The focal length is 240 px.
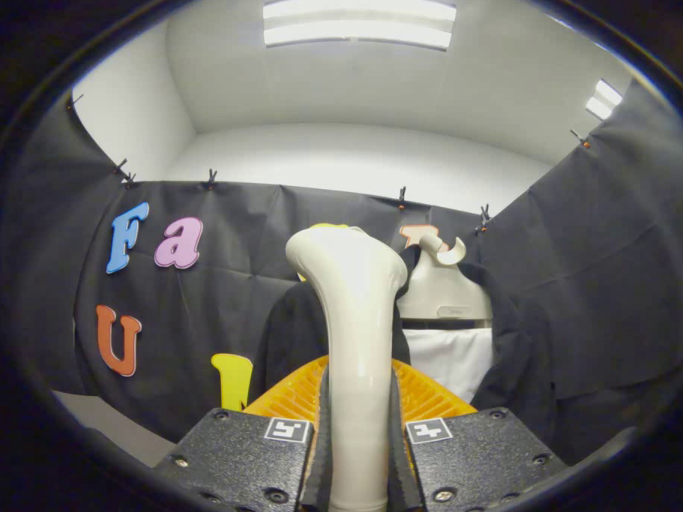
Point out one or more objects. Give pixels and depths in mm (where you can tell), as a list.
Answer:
- pale hanger [441,289]
- white shirt [452,357]: 216 mm
- cream-white garment steamer [354,323]: 117 mm
- dark jacket [516,345]: 201 mm

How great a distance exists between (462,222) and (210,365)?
1210 millimetres

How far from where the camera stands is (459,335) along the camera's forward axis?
0.757 feet

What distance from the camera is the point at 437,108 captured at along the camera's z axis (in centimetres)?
134.7

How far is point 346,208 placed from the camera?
95.3cm

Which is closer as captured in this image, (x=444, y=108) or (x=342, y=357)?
(x=342, y=357)

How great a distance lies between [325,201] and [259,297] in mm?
509

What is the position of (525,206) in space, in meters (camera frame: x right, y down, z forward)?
(0.643, -0.208, 0.656)

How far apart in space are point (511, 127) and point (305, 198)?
1.80 m

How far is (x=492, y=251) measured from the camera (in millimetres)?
868

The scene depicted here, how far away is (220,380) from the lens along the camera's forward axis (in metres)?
0.54

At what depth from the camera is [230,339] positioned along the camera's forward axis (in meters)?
0.62

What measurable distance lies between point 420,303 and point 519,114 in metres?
2.05

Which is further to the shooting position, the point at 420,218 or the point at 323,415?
the point at 420,218

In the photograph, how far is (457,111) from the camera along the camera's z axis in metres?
1.33

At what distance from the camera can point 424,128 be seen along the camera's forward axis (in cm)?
154.9

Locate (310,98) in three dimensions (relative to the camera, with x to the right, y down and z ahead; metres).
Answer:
(-0.257, -1.292, 1.363)
